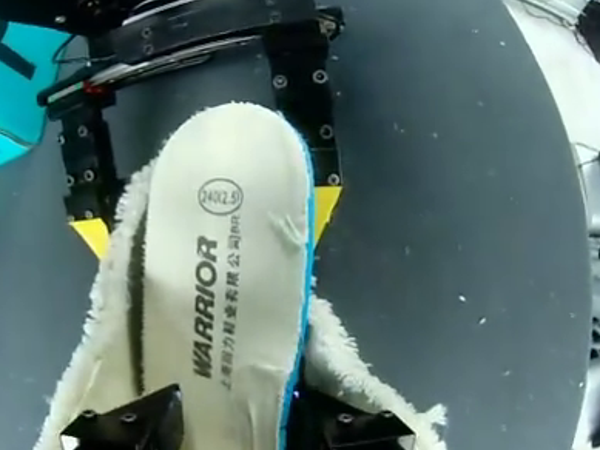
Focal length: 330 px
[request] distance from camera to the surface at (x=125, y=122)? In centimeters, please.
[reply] 17.0
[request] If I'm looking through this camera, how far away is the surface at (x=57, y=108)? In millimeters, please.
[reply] 111
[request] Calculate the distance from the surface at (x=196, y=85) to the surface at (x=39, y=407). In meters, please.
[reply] 0.231
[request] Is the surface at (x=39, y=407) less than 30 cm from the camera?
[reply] yes
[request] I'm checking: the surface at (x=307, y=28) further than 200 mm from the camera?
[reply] no
